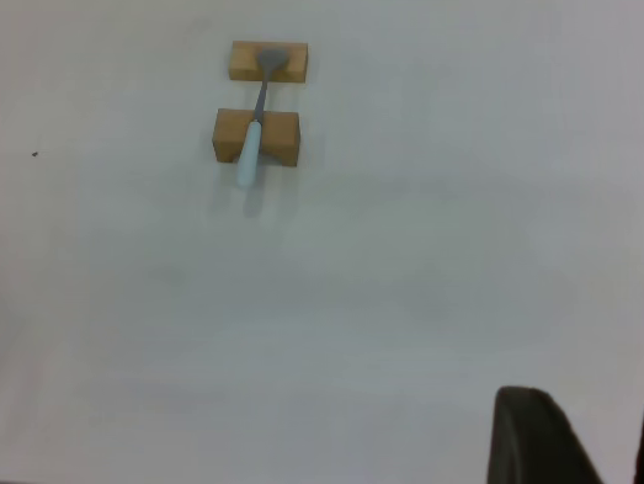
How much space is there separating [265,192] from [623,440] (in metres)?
0.291

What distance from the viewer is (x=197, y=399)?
1.589 feet

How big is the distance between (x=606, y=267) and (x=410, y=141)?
16.8 cm

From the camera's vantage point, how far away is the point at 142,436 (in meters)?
0.473

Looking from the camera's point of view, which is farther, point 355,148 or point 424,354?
point 355,148

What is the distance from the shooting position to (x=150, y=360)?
49.7 cm

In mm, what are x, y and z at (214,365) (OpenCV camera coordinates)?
(-71, 82, 495)

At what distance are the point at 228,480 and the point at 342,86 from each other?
319mm

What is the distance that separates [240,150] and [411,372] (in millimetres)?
204

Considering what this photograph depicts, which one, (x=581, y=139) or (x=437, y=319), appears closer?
(x=437, y=319)

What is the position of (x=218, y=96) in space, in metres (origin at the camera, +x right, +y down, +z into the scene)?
(-0.084, -0.118, 0.603)

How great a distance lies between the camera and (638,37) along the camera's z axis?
2.068ft

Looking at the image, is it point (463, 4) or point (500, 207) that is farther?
point (463, 4)

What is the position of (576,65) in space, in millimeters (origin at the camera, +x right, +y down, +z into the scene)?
(206, -143, 617)

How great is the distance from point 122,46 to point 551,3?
366 mm

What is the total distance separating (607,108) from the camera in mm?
595

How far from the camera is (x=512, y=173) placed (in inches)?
22.34

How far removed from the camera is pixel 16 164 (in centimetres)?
57.2

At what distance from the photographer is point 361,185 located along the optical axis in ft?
1.845

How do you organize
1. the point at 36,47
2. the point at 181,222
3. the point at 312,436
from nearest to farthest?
the point at 312,436 < the point at 181,222 < the point at 36,47

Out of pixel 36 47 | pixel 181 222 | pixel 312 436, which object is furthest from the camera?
pixel 36 47

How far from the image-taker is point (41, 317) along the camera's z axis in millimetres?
511

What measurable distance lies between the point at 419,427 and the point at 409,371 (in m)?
0.037
